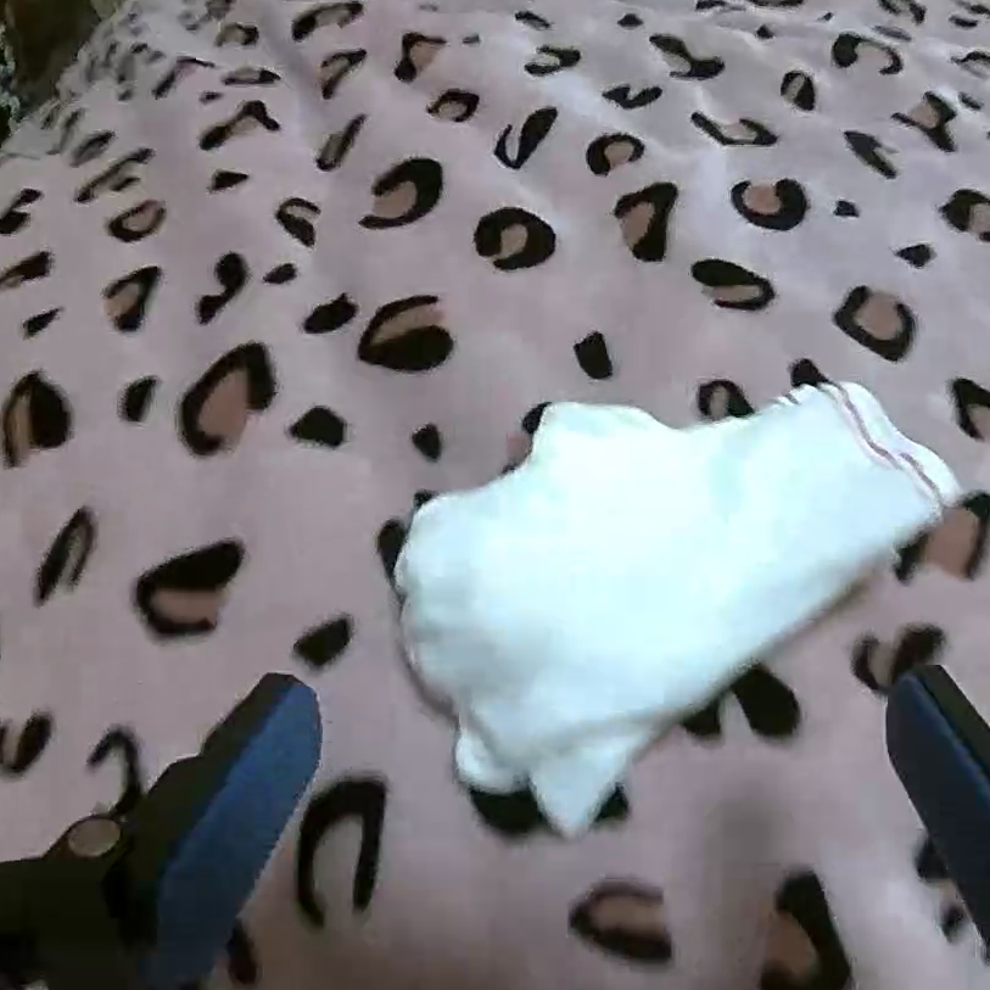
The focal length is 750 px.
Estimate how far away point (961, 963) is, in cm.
14.3
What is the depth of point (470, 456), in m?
0.210
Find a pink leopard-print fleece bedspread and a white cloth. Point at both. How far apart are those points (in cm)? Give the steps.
Pink leopard-print fleece bedspread: pixel (682, 99), depth ≈ 29.6 cm
White cloth: pixel (594, 594), depth ≈ 15.5 cm
Offset in the image plane ≈ 18.9 cm
Depth offset = 29.6 − 15.5 = 14.1 cm
Total distance = √(offset in the image plane² + depth offset²) = √(18.9² + 14.1²) = 23.6 cm
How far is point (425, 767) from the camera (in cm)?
16.9
